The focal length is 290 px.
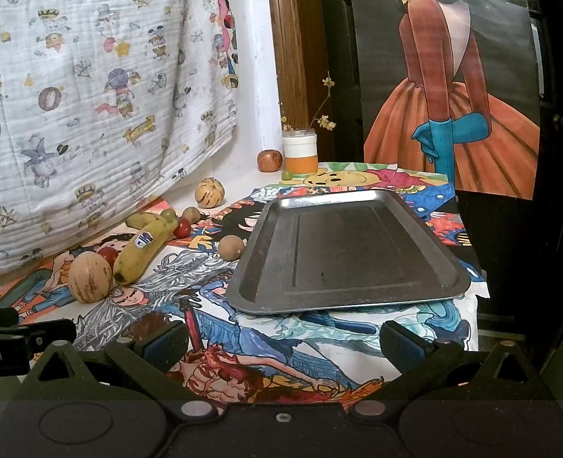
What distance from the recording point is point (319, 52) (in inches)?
30.70

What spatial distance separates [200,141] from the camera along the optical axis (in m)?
0.565

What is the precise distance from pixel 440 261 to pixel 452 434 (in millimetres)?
238

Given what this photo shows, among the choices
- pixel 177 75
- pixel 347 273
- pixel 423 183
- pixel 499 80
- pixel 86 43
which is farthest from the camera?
pixel 499 80

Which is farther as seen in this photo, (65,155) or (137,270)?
(65,155)

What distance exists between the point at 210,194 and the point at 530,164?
926 millimetres

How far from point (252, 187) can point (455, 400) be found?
60.1cm

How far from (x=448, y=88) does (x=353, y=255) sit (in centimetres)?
74.8

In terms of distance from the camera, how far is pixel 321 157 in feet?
2.790

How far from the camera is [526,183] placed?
693 mm

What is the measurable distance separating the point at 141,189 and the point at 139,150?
6.6 cm

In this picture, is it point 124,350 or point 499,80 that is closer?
point 124,350

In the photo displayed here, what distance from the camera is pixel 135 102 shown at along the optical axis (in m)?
0.413

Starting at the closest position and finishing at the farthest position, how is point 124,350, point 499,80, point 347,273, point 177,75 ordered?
1. point 124,350
2. point 347,273
3. point 177,75
4. point 499,80

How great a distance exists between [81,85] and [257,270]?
366mm

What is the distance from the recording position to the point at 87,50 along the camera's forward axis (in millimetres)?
309

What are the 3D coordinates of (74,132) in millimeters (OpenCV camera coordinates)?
(-291, -142, 327)

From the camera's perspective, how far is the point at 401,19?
688mm

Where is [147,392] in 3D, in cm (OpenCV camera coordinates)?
(-3.2, 3.7, 5.6)

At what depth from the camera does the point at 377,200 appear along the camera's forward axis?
1.479 feet

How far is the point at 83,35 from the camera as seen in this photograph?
29.3 centimetres

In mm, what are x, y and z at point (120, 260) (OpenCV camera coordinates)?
(-169, 30, 277)

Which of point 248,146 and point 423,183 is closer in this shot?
point 423,183
